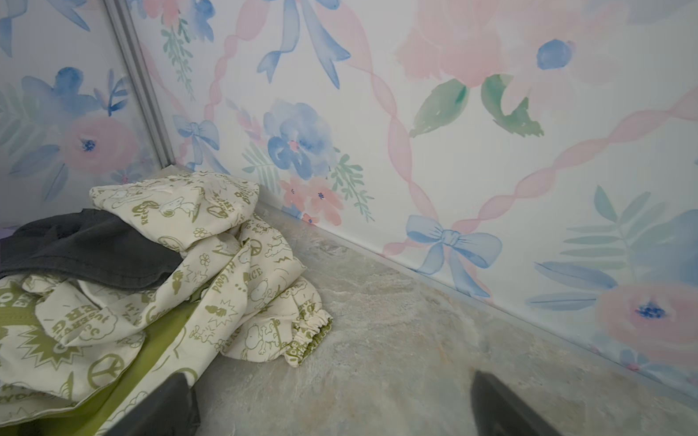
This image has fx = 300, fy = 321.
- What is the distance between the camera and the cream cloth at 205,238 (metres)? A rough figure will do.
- 0.38m or so.
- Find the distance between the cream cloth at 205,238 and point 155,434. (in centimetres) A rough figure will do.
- Around 34cm.
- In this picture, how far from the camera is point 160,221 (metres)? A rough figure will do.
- Its depth is about 0.36m.
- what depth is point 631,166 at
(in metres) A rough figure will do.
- Depth: 0.34m.
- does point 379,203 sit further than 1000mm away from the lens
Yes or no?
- no
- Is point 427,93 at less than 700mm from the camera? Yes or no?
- yes
